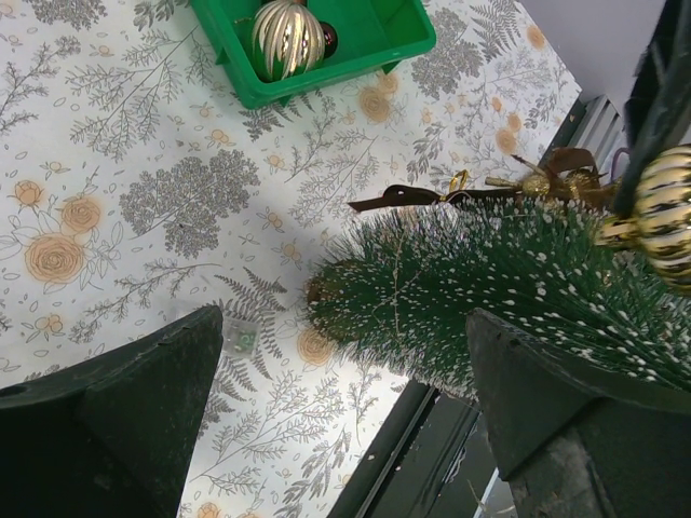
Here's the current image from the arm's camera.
The dark red ball at x=329, y=32 left of the gripper? Return a boolean.
True
Is the dark red ball at x=329, y=32 still farther away than 0.3 m along the line the tool tip is pointing? Return a boolean.
True
